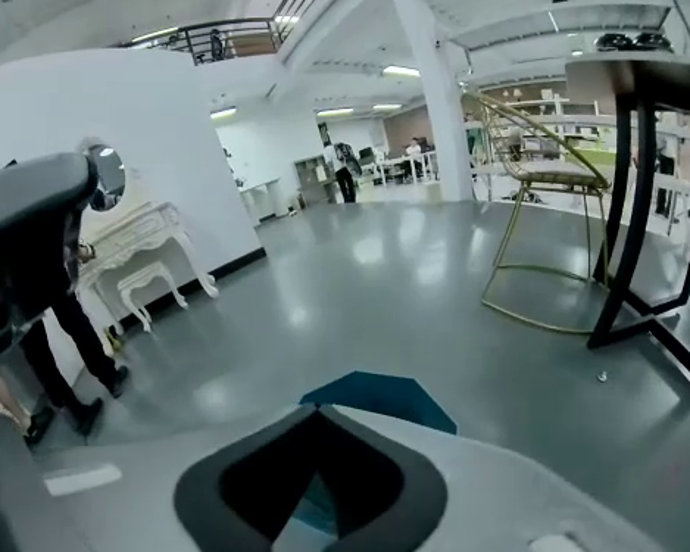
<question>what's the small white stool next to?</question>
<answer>It's next to the ornate white table against the wall.</answer>
<question>For this image, determine the depth of pixel <439, 376>. Report lengths in feet. Round it.</question>
<answer>2</answer>
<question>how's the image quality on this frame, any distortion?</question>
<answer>It's a bit soft, with strong wide-angle distortion that bends straight lines.</answer>
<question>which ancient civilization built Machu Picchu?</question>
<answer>The Inca</answer>
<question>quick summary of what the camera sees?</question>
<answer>A dark gripper is in the foreground of a large bright room with a grey floor, white ornate furniture on the left, a gold wire chair on the right, and people in the background.</answer>
<question>what depth is the point at <400, 395> at
Report lengths in feet. Round it.</question>
<answer>1</answer>
